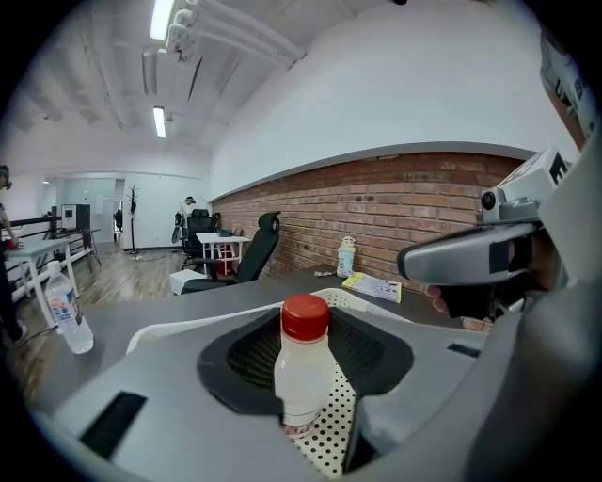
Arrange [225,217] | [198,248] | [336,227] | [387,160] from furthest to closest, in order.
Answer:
[225,217], [198,248], [336,227], [387,160]

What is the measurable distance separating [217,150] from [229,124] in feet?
2.67

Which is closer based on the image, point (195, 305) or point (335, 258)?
point (195, 305)

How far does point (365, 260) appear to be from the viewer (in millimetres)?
775

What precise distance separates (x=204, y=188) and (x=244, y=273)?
13.223 feet

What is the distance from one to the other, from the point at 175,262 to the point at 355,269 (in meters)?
3.42

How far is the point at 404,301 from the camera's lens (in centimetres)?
49.7

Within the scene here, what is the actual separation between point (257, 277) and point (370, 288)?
713 millimetres

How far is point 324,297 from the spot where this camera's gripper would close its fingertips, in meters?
0.20

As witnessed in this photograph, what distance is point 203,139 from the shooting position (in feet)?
9.95

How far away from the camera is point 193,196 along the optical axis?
3.48 metres

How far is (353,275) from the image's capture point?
737 millimetres

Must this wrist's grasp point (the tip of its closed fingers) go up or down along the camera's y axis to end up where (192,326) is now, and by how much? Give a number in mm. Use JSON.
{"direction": "down", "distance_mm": 67}

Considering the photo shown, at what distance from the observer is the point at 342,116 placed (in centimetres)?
67.7

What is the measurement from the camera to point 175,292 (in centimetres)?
143.8

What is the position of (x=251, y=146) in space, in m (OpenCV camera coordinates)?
(-0.625, -1.142, 1.519)

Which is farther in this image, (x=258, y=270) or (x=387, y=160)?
(x=258, y=270)

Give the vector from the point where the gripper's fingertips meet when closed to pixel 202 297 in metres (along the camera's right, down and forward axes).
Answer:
(-0.366, 0.155, 0.321)

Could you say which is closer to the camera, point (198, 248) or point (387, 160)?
point (387, 160)

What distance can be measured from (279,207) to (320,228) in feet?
1.74

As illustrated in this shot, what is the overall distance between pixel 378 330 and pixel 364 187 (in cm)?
84.0

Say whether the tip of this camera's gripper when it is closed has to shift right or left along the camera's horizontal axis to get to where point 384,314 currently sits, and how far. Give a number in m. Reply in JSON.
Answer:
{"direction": "right", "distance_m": 0.136}

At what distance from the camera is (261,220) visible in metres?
1.18

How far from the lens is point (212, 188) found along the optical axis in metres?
3.19

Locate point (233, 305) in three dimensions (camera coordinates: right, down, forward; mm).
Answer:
(-228, 221, 422)

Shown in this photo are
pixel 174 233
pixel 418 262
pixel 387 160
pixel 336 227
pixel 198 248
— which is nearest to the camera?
pixel 418 262

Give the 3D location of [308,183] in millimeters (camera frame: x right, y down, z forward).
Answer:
(51, -434, 1059)
